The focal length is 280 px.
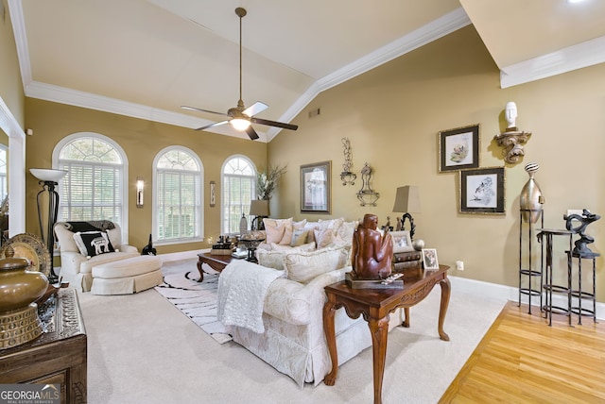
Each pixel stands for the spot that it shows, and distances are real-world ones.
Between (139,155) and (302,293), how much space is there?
5372mm

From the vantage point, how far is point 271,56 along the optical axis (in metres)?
5.14

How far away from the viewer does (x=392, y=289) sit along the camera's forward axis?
74.5 inches

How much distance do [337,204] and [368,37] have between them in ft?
10.1

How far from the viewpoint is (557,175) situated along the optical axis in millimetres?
3342

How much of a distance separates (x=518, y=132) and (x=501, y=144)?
238 millimetres

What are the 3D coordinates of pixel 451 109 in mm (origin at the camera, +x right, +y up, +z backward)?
(2225, 1392, -4152)

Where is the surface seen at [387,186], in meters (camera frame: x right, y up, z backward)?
(1.51, 0.28, -4.96)

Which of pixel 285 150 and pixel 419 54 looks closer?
pixel 419 54

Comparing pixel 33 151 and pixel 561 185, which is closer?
pixel 561 185

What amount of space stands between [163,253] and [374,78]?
18.6 ft

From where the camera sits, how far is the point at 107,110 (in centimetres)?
543

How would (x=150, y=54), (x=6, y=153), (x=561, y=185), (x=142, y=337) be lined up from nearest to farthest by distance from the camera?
(x=142, y=337), (x=561, y=185), (x=6, y=153), (x=150, y=54)

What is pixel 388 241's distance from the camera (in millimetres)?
2000

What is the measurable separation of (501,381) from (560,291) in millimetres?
1754

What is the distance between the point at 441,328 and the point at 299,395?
155 cm

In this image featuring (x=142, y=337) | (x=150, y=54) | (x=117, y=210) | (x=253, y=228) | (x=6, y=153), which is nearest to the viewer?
(x=142, y=337)

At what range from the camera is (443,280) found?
253 cm

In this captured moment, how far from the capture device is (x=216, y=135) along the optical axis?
6.93 metres

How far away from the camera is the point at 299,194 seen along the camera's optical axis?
679cm

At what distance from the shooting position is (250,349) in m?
2.45

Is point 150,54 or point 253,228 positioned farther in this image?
point 253,228

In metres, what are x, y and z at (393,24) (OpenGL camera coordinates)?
(1.39, 2.72, -4.23)
